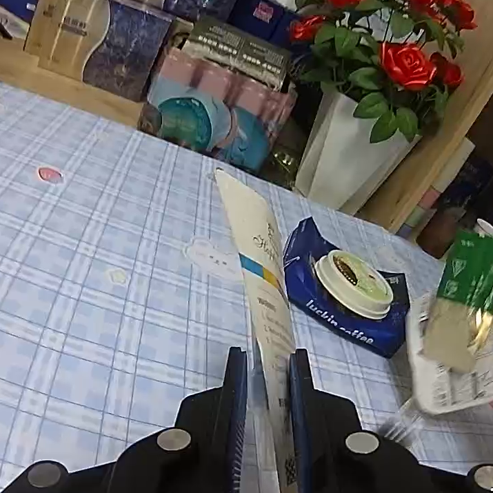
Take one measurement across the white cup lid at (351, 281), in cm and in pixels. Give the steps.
Actual size ≈ 8.7 cm
Endpoints: (323, 257), (388, 313)
Apparent size = sqrt((388 - 323)^2 + (313 - 257)^2) = 86 px
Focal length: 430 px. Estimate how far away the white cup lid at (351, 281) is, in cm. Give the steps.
Depth = focal length * actual size / apparent size = 430 * 8.7 / 86 = 43.5 cm
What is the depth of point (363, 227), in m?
0.66
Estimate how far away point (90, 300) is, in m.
0.29
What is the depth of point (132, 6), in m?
0.61
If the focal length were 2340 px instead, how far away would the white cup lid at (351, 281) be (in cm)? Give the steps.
Depth = focal length * actual size / apparent size = 2340 * 8.7 / 86 = 236.7 cm
